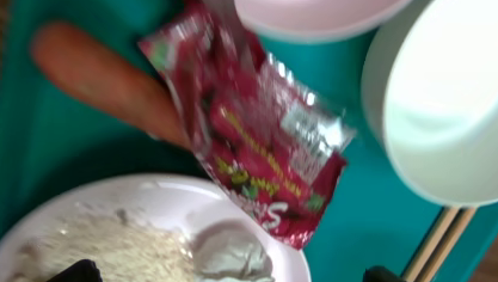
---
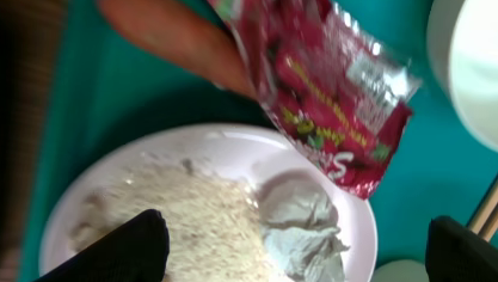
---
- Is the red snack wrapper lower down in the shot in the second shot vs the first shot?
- No.
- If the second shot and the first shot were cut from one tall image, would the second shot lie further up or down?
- Down.
